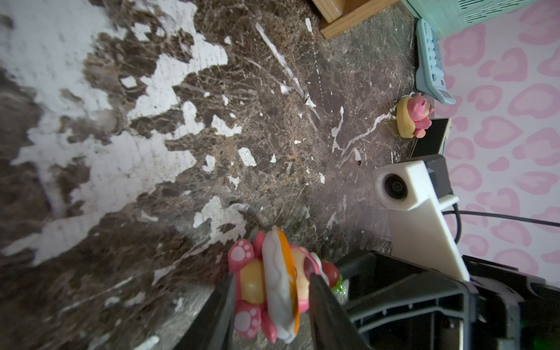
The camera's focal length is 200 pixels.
what depth is the orange-and-pink toy seen at (271,266) at
Answer in centimetres. Roughly is fine. Answer: 10 cm
